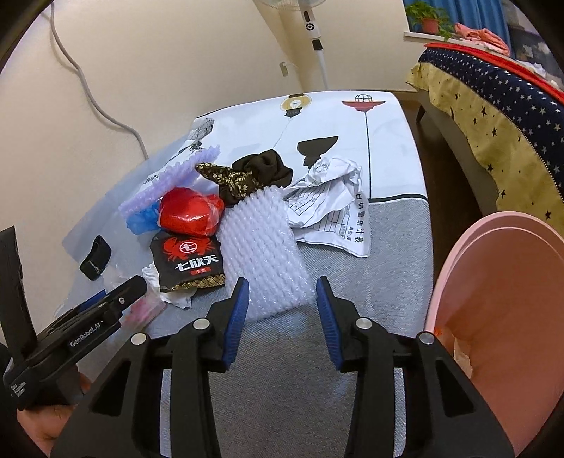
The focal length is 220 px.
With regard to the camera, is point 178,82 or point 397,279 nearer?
point 397,279

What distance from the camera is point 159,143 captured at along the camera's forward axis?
408 mm

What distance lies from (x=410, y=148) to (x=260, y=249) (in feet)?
0.66

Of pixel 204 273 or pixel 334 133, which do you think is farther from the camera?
pixel 334 133

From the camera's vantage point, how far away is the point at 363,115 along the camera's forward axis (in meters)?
0.28

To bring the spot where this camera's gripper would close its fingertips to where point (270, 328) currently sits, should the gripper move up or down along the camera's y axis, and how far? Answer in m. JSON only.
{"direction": "down", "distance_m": 0.027}

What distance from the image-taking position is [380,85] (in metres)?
1.06

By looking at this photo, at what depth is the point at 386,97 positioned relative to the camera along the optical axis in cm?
31.2

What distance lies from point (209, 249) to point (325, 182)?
0.382 feet

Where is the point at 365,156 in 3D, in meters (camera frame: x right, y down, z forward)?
(0.093, -0.084, 0.218)

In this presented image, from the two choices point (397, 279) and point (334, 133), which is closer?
point (397, 279)

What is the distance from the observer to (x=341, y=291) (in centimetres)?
13.6

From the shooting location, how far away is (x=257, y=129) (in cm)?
36.6

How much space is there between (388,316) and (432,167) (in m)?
0.84

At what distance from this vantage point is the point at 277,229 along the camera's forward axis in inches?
5.68

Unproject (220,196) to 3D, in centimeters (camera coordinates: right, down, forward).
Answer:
(-6.7, -3.9, 23.0)

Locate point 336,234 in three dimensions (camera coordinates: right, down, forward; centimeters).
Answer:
(4.2, 0.2, 16.3)

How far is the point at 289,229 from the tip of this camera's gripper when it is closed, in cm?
4.1

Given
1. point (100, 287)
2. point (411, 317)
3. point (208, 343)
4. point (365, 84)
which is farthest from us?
point (365, 84)

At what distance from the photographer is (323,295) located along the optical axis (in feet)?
0.33

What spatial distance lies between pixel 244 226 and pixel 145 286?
11.2 cm

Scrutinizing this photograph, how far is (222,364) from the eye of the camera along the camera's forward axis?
0.206ft

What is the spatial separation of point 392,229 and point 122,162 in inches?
18.24

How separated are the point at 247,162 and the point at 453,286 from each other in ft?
0.82

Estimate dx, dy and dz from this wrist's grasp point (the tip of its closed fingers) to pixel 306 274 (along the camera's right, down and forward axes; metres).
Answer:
(0.014, -0.011, 0.001)

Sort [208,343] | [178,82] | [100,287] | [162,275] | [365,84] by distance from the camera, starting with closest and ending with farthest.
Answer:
[208,343] < [162,275] < [100,287] < [178,82] < [365,84]

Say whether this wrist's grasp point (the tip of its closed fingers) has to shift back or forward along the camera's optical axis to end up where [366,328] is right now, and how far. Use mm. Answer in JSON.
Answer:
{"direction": "back", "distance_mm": 58}
